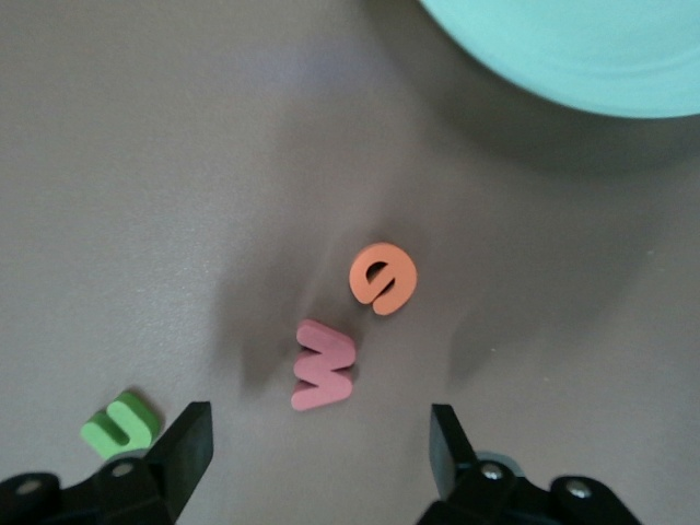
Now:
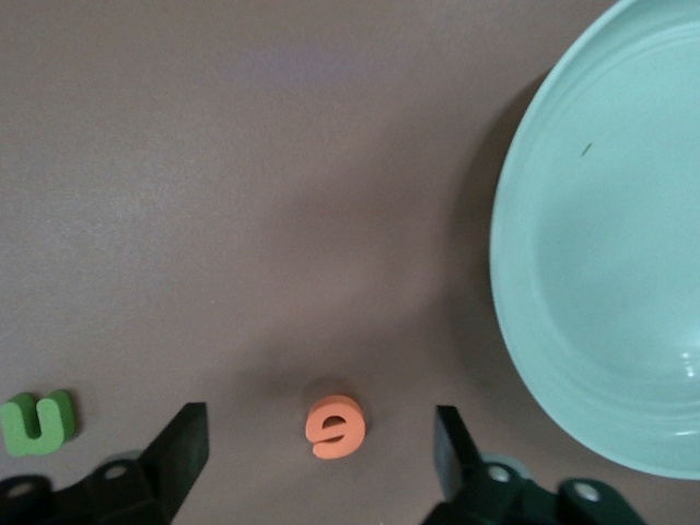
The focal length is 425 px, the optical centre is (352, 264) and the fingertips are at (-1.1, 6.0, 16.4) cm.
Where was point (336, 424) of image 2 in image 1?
[380, 270]
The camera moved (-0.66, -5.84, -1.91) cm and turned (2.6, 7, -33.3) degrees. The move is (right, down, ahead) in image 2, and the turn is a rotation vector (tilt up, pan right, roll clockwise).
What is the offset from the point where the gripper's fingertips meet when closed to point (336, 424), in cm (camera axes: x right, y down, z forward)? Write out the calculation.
Same point in image 1: (380, 270)
Lens distortion: small
With the camera's turn undone = (380, 270) rotated by (-2.6, -7, 33.3) degrees = (318, 288)
Shift in y = 288 − 424 = -136 px
Pixels from centre = 288 − 264 = 24 px
Depth = (focal length × move down − pixels from centre × move ahead) ÷ shift = (425 × (-5.84) − 24 × (-1.91)) ÷ (-136) = (-2482 − (-45.84)) ÷ (-136) = -2436.16 ÷ (-136) = 17.9 cm
Right of the camera = (x − centre x) × depth ÷ focal length = (336 − 352) × 17.9 ÷ 425 = -0.7 cm
Down from the camera = (y − centre y) × depth ÷ focal length = (424 − 264) × 17.9 ÷ 425 = 6.7 cm
Offset = (right, down, depth) − fingertips = (-0.7, 6.7, 17.9) − (-1.1, 6.0, 16.4) = (0.4, 0.7, 1.5) cm
Between the fingers? maybe
